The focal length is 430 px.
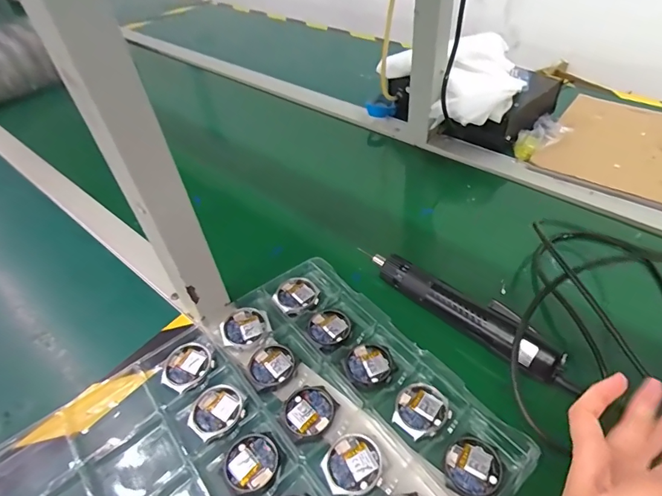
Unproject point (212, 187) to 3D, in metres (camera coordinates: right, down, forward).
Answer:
(-0.186, -0.096, 0.674)

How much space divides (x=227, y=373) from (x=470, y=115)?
1.517 feet

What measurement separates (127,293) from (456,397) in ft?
5.29

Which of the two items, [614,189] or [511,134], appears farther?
[511,134]

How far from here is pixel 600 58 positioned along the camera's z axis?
63.63 inches

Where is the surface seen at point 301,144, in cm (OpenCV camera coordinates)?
(-5.2, -18.4, 75.8)

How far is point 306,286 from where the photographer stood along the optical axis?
1.618ft

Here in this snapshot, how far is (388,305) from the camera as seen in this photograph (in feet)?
2.61

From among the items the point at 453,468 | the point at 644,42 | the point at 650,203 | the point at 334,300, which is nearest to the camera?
the point at 453,468

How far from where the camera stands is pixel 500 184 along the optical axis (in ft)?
2.25

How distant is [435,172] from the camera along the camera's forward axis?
71.1 cm

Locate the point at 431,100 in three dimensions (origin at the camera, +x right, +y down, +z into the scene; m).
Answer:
(0.150, -0.219, 0.630)

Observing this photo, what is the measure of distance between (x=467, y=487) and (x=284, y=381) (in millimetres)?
179

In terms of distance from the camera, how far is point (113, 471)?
372 mm

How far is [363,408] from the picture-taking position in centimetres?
37.4

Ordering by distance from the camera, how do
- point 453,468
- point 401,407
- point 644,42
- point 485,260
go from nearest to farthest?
point 453,468 < point 401,407 < point 485,260 < point 644,42

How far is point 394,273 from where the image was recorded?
46.9 centimetres

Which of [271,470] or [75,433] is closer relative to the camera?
[271,470]

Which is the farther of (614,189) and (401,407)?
(614,189)

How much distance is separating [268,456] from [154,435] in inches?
4.42

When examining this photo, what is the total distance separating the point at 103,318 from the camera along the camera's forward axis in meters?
1.69

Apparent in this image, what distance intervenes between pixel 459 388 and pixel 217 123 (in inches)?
19.20

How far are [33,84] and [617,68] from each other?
1928mm
